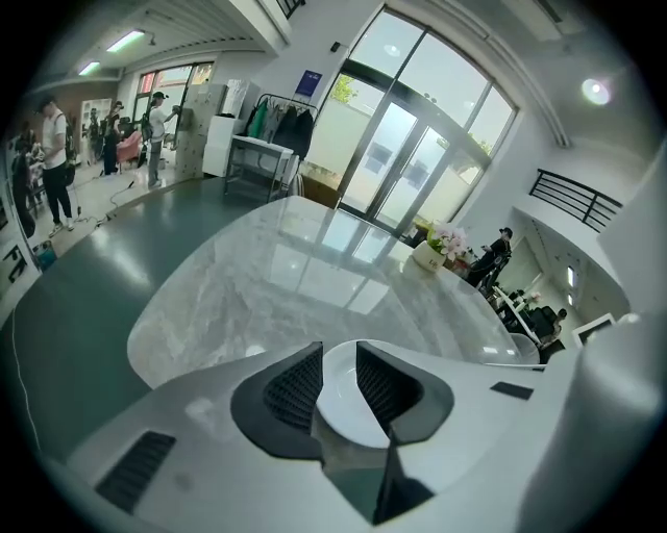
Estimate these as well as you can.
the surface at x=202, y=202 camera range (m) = 1.524
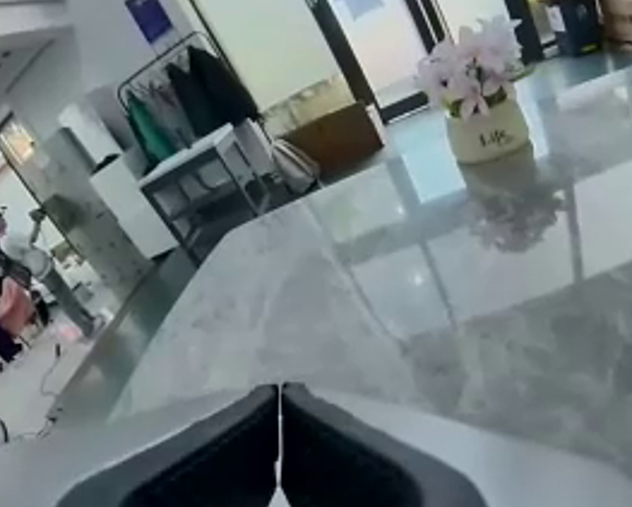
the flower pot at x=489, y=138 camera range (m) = 0.478
